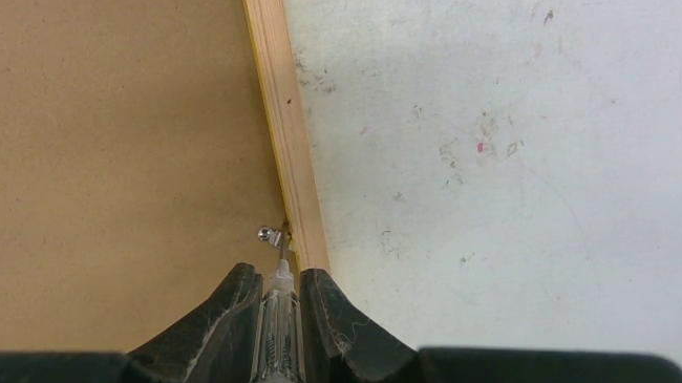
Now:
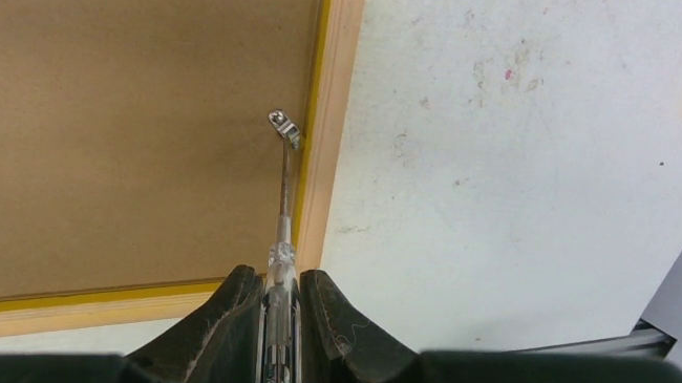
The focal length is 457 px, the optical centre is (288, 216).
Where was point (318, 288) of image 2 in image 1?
on the gripper
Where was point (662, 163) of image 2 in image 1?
out of view
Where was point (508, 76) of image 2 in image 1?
[481, 148]
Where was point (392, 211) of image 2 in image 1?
[402, 303]
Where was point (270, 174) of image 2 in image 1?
hidden
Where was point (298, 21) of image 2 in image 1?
[246, 167]
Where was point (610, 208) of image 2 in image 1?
[662, 240]
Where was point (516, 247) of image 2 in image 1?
[559, 305]
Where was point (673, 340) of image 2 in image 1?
out of view
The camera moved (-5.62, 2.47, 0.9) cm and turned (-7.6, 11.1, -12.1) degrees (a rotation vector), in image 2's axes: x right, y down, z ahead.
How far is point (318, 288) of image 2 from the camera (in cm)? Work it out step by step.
Same point in image 1: it moves with the camera, so can't triangulate
Depth ≈ 11.4 cm
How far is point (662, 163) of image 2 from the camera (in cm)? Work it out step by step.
Same point in image 1: out of view, so can't triangulate
Depth ≈ 32.7 cm
